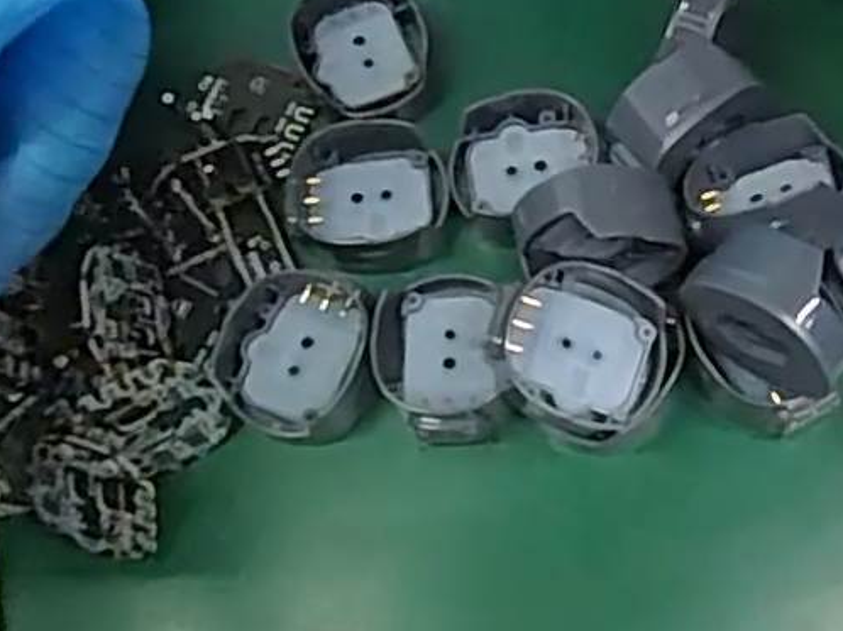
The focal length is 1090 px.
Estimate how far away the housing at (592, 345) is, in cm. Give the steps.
Edge pixels: (589, 262), (589, 453)
Actual size ≈ 3.1 cm
Apparent size = 453 − 262 = 191 px
Distance from the camera = focal length × actual size / apparent size = 1090 × 3.1 / 191 = 17.7 cm
